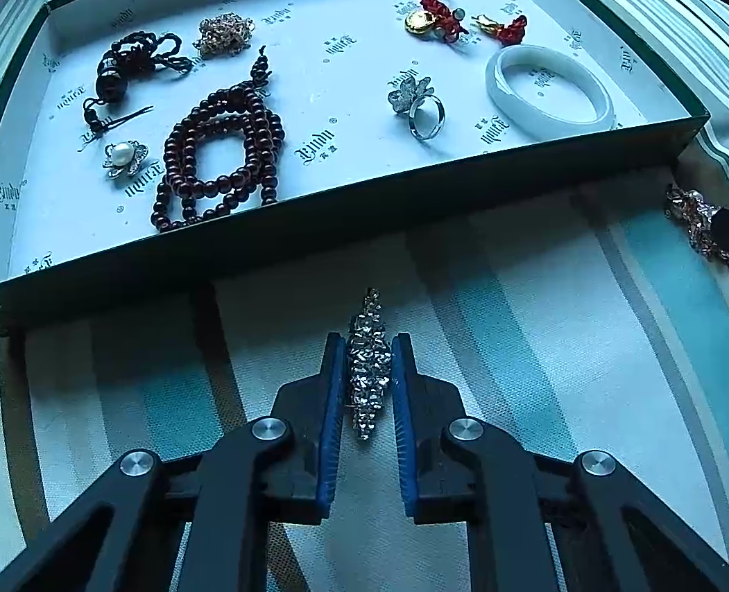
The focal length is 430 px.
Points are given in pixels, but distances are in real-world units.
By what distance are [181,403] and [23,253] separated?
0.321 feet

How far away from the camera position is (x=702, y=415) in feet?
0.411

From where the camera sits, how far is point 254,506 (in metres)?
0.062

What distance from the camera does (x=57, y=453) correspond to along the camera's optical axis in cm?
11.1

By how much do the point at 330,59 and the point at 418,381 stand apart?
0.163 meters

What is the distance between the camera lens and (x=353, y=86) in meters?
0.177

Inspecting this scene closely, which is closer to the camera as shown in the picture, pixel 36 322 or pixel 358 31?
pixel 36 322

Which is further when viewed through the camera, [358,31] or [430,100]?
[358,31]

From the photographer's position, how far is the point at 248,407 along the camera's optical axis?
124 mm

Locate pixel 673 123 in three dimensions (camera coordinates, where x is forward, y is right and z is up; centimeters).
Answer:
(13.7, 13.5, 7.0)

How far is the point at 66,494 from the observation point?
105 millimetres

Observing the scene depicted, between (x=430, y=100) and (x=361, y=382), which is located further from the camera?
(x=430, y=100)

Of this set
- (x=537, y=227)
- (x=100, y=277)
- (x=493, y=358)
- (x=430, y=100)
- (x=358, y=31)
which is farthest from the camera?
(x=358, y=31)

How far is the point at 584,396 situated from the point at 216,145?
0.170 meters

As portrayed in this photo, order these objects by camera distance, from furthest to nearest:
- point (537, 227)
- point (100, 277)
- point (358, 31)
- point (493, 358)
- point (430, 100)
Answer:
point (358, 31) > point (430, 100) > point (537, 227) > point (493, 358) > point (100, 277)

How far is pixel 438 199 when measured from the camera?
13.5cm

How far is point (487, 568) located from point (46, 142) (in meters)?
0.235

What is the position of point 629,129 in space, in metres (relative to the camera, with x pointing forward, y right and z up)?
(0.131, 0.103, 0.061)

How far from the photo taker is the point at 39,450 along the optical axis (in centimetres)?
11.0

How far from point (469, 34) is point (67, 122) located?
0.735 ft

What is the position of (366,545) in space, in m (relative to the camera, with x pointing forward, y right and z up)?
(0.109, 0.000, -0.074)

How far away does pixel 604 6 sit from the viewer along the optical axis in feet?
0.581
